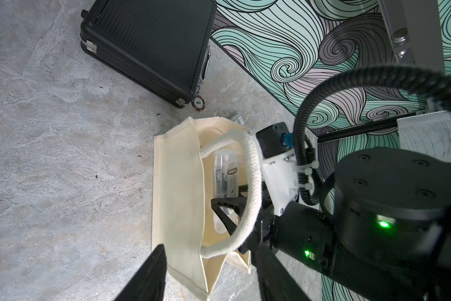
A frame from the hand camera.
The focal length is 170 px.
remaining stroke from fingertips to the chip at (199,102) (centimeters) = 39.6
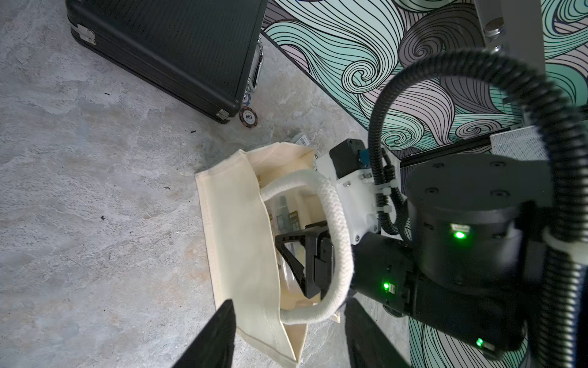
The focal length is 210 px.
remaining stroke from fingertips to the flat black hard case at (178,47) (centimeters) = 28.0
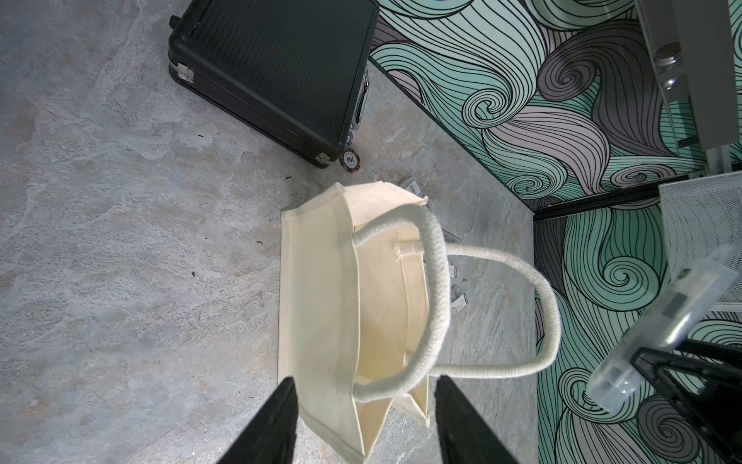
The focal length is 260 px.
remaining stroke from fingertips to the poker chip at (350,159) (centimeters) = 38.9
